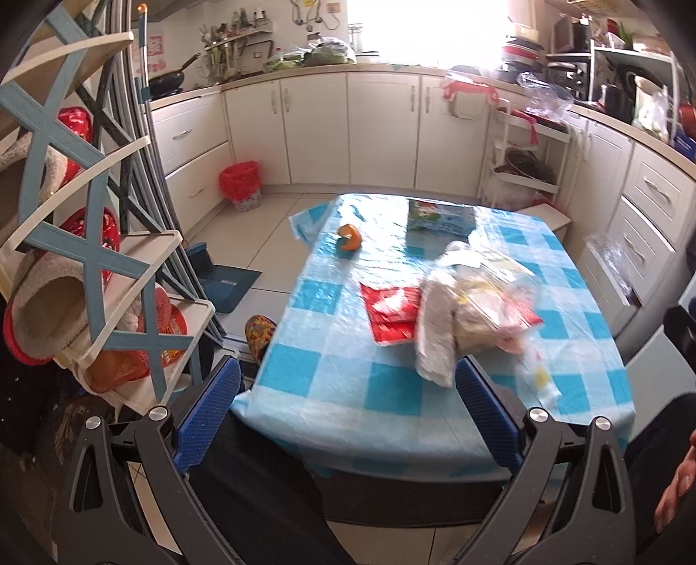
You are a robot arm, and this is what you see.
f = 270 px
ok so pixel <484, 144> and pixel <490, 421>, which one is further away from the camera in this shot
Pixel <484, 144>, by depth.
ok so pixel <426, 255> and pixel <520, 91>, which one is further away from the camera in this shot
Pixel <520, 91>, by depth.
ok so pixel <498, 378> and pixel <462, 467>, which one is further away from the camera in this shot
Pixel <498, 378>, by depth.
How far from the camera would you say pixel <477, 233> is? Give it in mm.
The camera is 461 mm from pixel <477, 233>.
